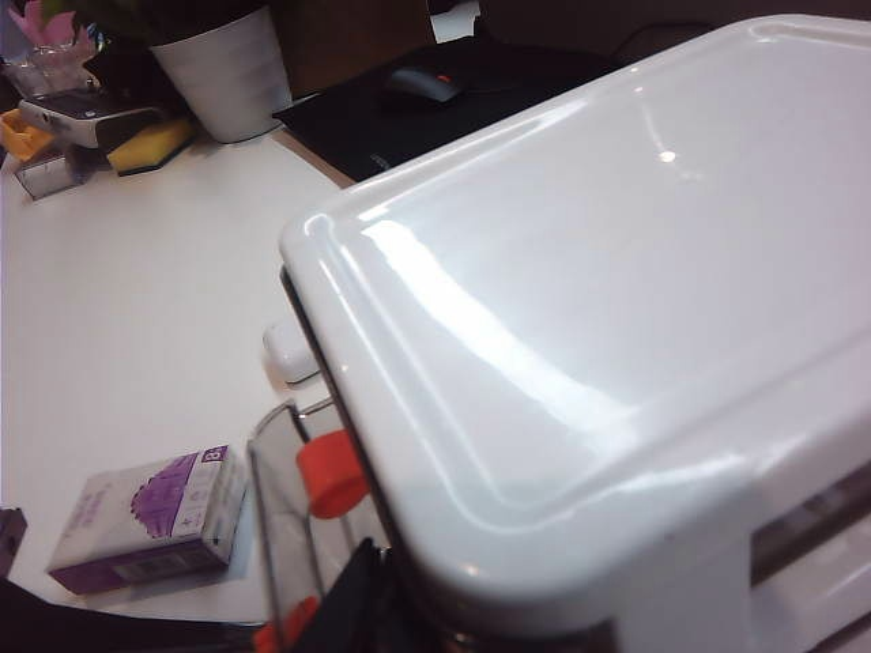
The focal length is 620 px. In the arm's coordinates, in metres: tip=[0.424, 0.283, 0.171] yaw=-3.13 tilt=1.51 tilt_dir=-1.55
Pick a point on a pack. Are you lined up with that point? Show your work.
Pack: pixel (151, 520)
Going straight down, the gripper lands at: (385, 565)
Gap right in the picture ~ -0.148 m
Gap up in the picture ~ 0.114 m
Picture right, in the arm's axes = (cos(yaw), sin(yaw)) = (cos(-3.13), sin(-3.13)) = (-1.000, -0.012)
Picture up, in the arm's axes = (-sin(yaw), cos(yaw)) = (0.012, -1.000)
Move = gap right * picture right + gap up * picture up = -0.148 * (-1.000, -0.012) + 0.114 * (0.012, -1.000) = (0.149, -0.112) m
New position = tip + move = (0.424, 0.283) + (0.149, -0.112) = (0.573, 0.171) m
Length of the move = sqrt(0.149**2 + (-0.112)**2) = 0.186 m
Lined up (within 0.02 m)? 0.186 >= 0.02, so no
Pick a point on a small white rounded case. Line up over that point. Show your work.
Small white rounded case: pixel (289, 351)
Going straight down, the gripper lands at: (385, 565)
Gap right in the picture ~ -0.113 m
Gap up in the picture ~ 0.231 m
Picture right, in the arm's axes = (cos(yaw), sin(yaw)) = (cos(-3.13), sin(-3.13)) = (-1.000, -0.012)
Picture up, in the arm's axes = (-sin(yaw), cos(yaw)) = (0.012, -1.000)
Move = gap right * picture right + gap up * picture up = -0.113 * (-1.000, -0.012) + 0.231 * (0.012, -1.000) = (0.116, -0.230) m
New position = tip + move = (0.424, 0.283) + (0.116, -0.230) = (0.540, 0.053) m
Length of the move = sqrt(0.116**2 + (-0.230)**2) = 0.258 m
Lined up before the move (within 0.02 m)? 0.258 >= 0.02, so no
